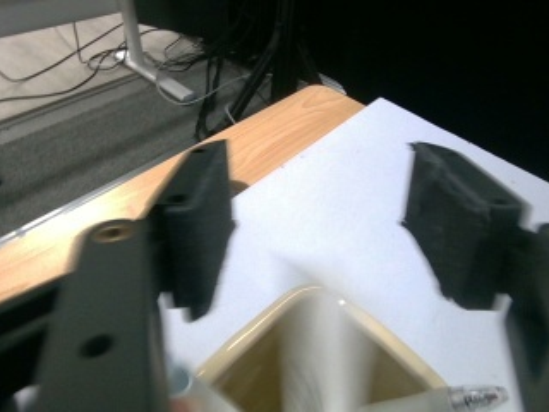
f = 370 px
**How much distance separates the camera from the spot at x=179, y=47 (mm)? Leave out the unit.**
1920

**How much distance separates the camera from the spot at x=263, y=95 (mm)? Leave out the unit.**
1558

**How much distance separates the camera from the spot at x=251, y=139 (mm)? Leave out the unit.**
428

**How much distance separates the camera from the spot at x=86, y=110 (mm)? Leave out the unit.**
1476

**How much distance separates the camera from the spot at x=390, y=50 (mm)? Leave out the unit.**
1150

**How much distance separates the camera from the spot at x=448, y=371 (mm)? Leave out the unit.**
240

